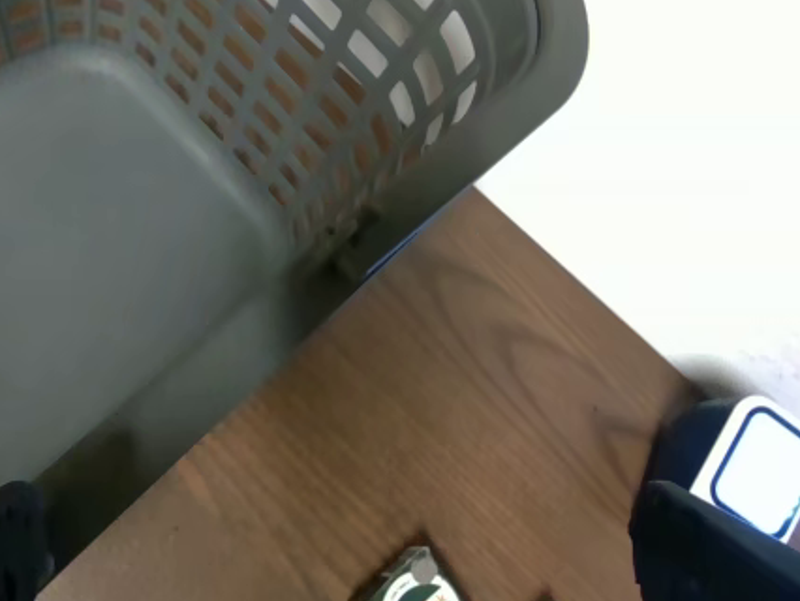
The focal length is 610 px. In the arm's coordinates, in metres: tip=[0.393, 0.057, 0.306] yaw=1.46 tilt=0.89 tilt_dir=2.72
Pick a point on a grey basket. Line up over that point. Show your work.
Grey basket: pixel (34, 233)
Going straight down, the gripper lands at: (145, 538)
Error right in the image ≈ -0.089 m
Error up in the image ≈ 0.170 m
Image right, in the arm's axes = (cos(yaw), sin(yaw)) = (cos(1.46), sin(1.46)) = (0.111, 0.994)
Image up, in the arm's axes = (-sin(yaw), cos(yaw)) = (-0.994, 0.111)
Move = error right × image right + error up × image up = -0.089 × (0.111, 0.994) + 0.170 × (-0.994, 0.111) = (-0.179, -0.070) m
New position = tip + move = (0.393, 0.057) + (-0.179, -0.070) = (0.214, -0.013) m
Length of the move = √((-0.179)² + (-0.070)²) = 0.192 m
Lined up already (within 0.02 m)? 0.192 ≥ 0.02, so no
